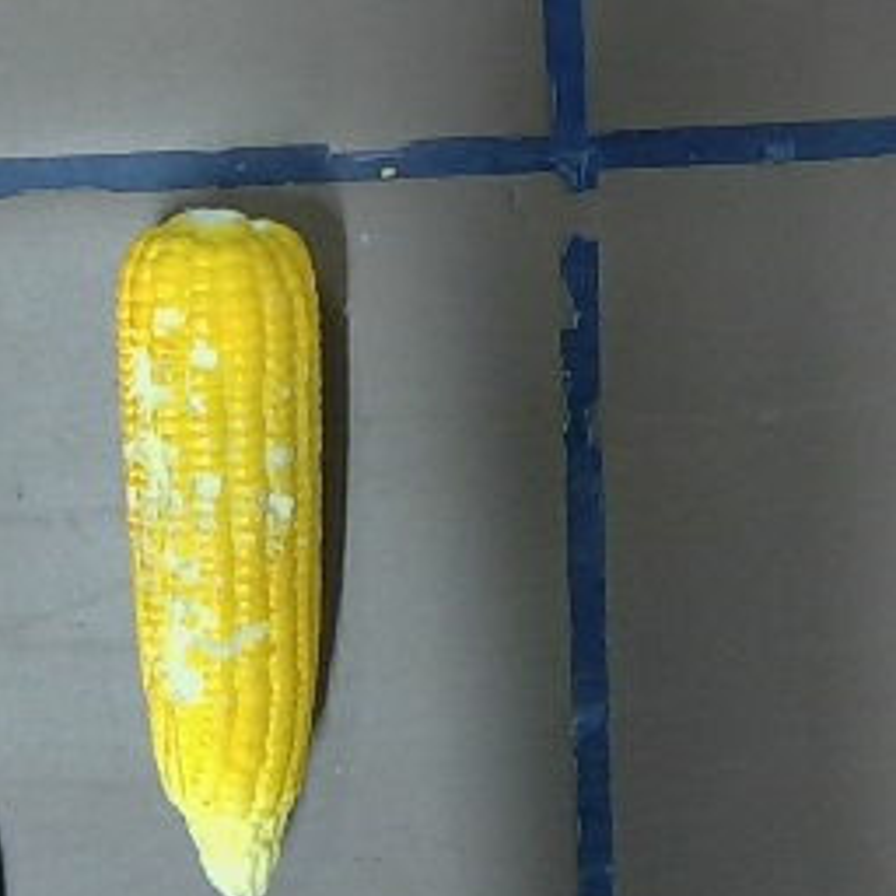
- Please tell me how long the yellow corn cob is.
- 7.0 inches
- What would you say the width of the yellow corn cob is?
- 1.7 inches
